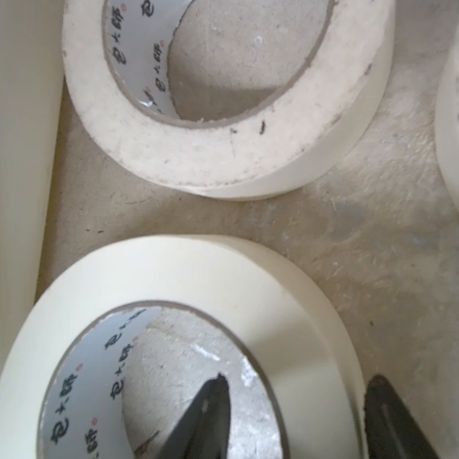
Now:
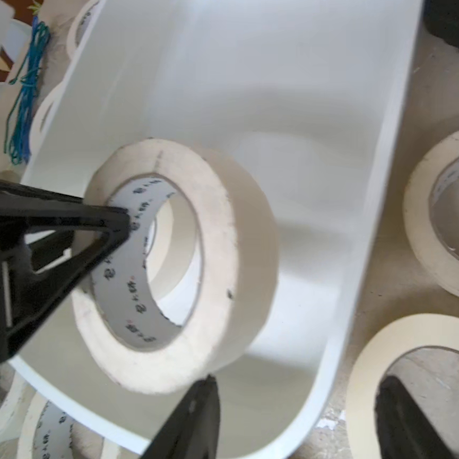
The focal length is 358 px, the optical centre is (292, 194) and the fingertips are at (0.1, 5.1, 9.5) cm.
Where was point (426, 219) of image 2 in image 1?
[98, 59]
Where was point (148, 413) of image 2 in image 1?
out of view
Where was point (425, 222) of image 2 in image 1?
[96, 64]
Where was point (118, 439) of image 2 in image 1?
out of view
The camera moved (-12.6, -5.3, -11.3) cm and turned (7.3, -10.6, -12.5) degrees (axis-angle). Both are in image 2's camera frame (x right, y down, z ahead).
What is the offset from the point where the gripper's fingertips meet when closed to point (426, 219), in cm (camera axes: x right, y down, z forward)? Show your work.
Match in image 1: (98, 59)
Lens distortion: small
With the camera's turn undone = (98, 59) rotated by (-7.3, 10.6, 12.5) degrees = (207, 89)
Shift in x = 207 - 426 = -219 px
Pixels from centre = 207 - 292 = -85 px
Depth = (focal length * move right - pixels from centre * move ahead) / shift = (358 * (-12.6) - (-85) * (-11.3)) / (-219) = (-4510.8 - 960.5) / (-219) = -5471.3 / (-219) = 25.0 cm
Right of the camera: about 9.4 cm
Down from the camera: about 1.6 cm
From the fingertips = (right, down, depth) - fingertips = (9.4, 1.6, 25.0) - (0.1, 5.1, 9.5) = (9.3, -3.5, 15.5) cm
If I closed now, would that point be between the fingertips? no
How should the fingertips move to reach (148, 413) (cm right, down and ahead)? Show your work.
Match in image 1: out of view, so can't triangulate
Depth by eye: about 24.8 cm
Right of the camera: about -10.0 cm
Down from the camera: about 14.2 cm
From the fingertips = (right, down, depth) - fingertips = (-10.0, 14.2, 24.8) - (0.1, 5.1, 9.5) = (-10.1, 9.1, 15.3) cm
If I closed now, would that point be between the fingertips? no
